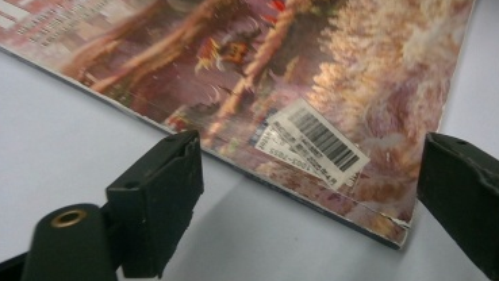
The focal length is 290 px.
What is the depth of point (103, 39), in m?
0.146
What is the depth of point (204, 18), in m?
0.155
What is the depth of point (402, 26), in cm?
15.2
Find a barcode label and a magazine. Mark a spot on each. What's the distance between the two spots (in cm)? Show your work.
Barcode label: at (336, 157), depth ≈ 11.3 cm
Magazine: at (294, 60), depth ≈ 13.9 cm
Offset in the image plane ≈ 4.6 cm
Depth offset = 13.9 - 11.3 = 2.6 cm
Distance = √(offset in the image plane² + depth offset²) = √(4.6² + 2.6²) = 5.3 cm
